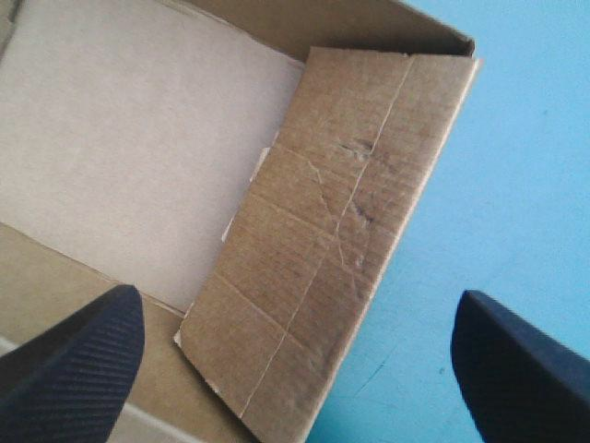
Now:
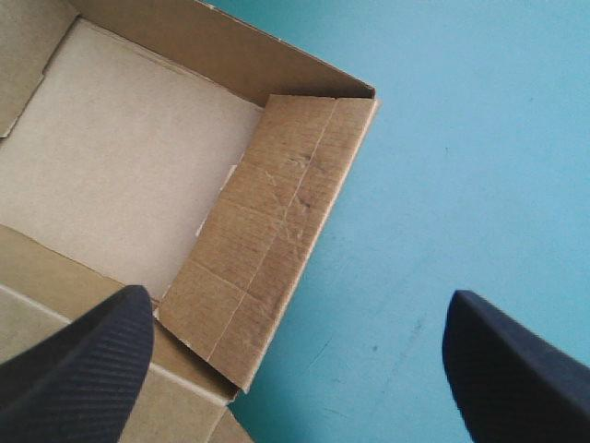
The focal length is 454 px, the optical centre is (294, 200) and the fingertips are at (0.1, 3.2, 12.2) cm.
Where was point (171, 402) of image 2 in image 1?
out of view
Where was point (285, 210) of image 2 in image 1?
[337, 222]
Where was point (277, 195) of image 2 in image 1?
[326, 197]
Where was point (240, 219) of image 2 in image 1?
[276, 225]
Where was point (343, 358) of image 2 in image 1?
[401, 381]
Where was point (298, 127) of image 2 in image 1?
[352, 99]
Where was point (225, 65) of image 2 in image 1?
[246, 3]
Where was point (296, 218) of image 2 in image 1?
[354, 236]
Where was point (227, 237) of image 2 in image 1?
[260, 249]
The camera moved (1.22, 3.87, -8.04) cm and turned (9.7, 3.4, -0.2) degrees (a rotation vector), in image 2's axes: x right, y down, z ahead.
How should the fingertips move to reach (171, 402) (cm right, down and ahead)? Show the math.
Match in image 1: out of view, so can't triangulate
Depth ≈ 21.9 cm
Right of the camera = (x - centre x) × depth / focal length = (171 - 294) × 21.9 / 454 = -5.9 cm
Down from the camera = (y - centre y) × depth / focal length = (402 - 200) × 21.9 / 454 = 9.7 cm
Offset = (right, down, depth) - fingertips = (-5.9, 9.7, 21.9) - (0.1, 3.2, 12.2) = (-6.0, 6.5, 9.7) cm
Between the fingers? no
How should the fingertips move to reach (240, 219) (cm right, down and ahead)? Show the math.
Match in image 1: (276, 225)
Lens distortion: small
Without the rotation = (276, 225) rotated by (-9.7, -3.4, 0.2) degrees = (248, 304)
Shift in y = 304 - 219 = 85 px
Pixels from centre = 304 - 200 = 104 px
Depth = (focal length × move down - pixels from centre × move ahead) / shift = (454 × 3.87 - 104 × (-8.04)) / 85 = (1756.98 - (-836.16)) / 85 = 2593.14 / 85 = 30.5 cm
Right of the camera = (x - centre x) × depth / focal length = (240 - 294) × 30.5 / 454 = -3.6 cm
Down from the camera = (y - centre y) × depth / focal length = (219 - 200) × 30.5 / 454 = 1.3 cm
Offset = (right, down, depth) - fingertips = (-3.6, 1.3, 30.5) - (0.1, 3.2, 12.2) = (-3.7, -1.9, 18.3) cm
Between the fingers? no
